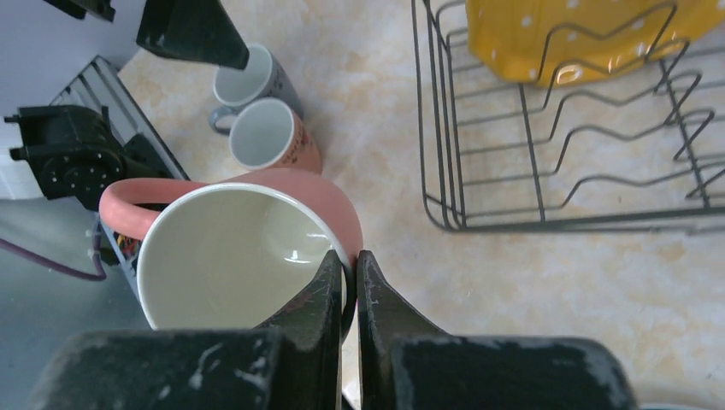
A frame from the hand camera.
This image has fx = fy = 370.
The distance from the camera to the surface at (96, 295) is 45.0 cm.
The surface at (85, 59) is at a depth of 58.8 cm.
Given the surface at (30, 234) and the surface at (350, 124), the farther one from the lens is the surface at (30, 234).
